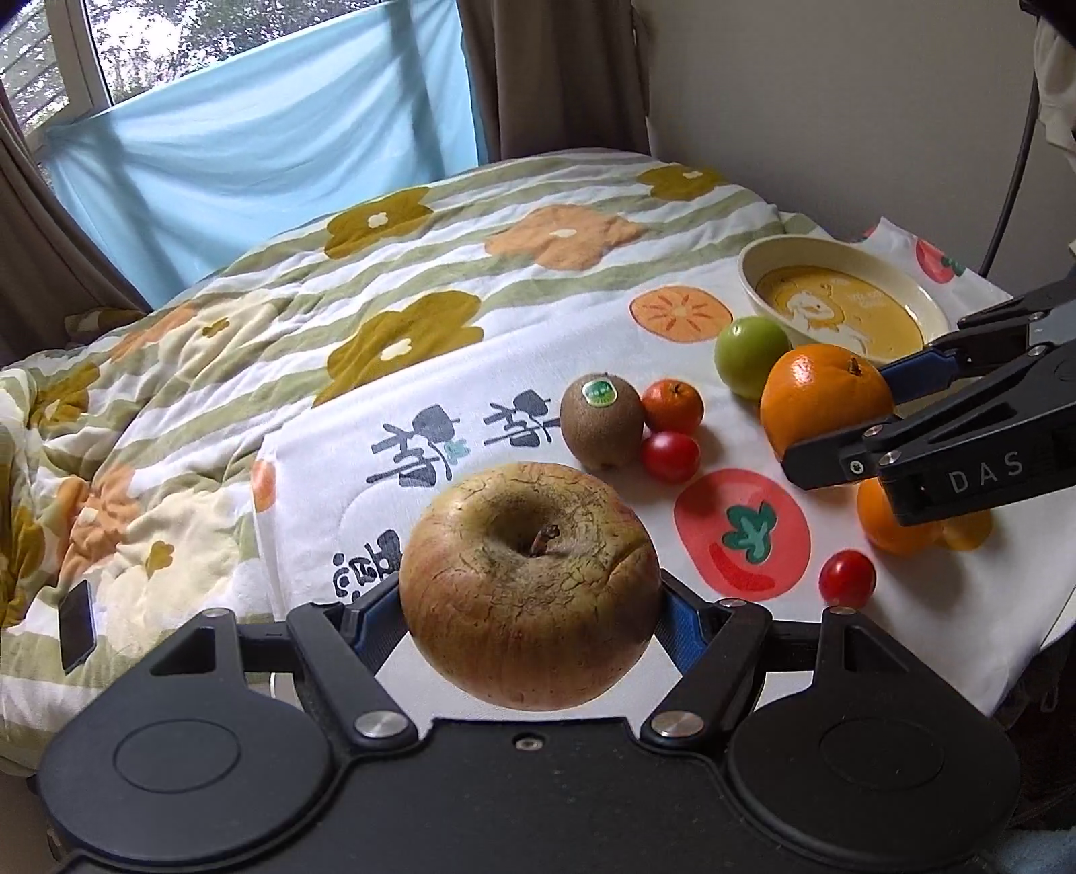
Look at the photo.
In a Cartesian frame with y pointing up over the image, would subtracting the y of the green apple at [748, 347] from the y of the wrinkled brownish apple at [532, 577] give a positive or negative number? negative
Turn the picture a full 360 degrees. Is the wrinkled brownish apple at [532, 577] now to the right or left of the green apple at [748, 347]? left
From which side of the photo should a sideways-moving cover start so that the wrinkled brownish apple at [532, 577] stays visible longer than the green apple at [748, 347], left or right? right
